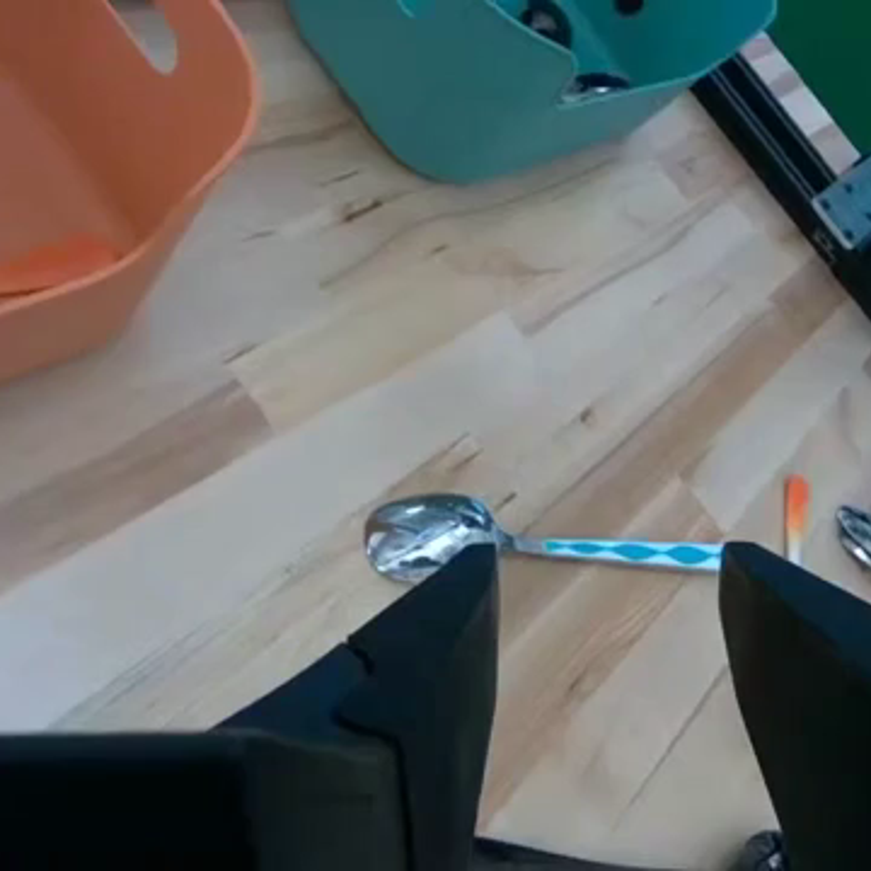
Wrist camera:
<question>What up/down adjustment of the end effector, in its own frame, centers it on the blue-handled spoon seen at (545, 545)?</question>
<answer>down by 11.8 centimeters</answer>
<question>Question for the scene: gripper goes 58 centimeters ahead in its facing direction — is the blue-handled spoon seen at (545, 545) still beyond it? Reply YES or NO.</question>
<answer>NO</answer>
